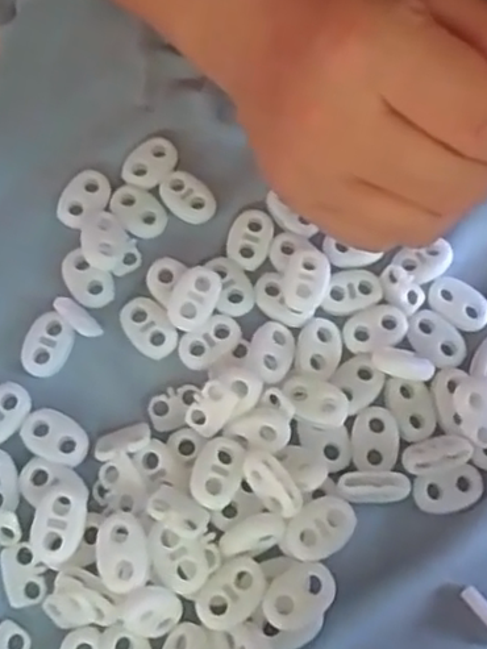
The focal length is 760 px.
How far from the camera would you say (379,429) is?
0.253m

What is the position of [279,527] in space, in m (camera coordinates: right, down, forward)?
(0.011, 0.061, 0.234)

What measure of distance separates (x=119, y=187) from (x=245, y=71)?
6.6 cm

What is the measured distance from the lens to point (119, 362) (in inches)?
10.05

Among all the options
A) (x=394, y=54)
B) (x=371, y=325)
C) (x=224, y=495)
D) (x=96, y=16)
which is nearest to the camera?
(x=394, y=54)

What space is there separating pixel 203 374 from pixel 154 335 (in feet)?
0.069

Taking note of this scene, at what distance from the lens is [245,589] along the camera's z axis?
9.03 inches

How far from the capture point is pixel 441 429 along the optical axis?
0.835 feet

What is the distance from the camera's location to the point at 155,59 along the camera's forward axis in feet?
0.953

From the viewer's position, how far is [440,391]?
0.843 ft

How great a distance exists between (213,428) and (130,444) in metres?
0.027

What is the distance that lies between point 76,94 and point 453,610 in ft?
0.721

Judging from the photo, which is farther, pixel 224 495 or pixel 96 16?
pixel 96 16

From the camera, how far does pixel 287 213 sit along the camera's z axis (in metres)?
0.272

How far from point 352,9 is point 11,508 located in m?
0.177

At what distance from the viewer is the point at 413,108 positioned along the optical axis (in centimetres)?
19.8

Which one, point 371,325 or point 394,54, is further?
point 371,325

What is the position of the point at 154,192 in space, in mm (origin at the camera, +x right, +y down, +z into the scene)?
(-32, -48, 274)

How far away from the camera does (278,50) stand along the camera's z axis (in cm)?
21.9

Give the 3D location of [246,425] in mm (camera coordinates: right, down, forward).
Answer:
(1, 32, 245)

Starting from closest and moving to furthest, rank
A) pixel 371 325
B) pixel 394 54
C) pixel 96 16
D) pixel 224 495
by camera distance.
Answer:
pixel 394 54
pixel 224 495
pixel 371 325
pixel 96 16

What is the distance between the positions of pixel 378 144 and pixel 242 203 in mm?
77

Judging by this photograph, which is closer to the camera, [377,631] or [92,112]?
[377,631]
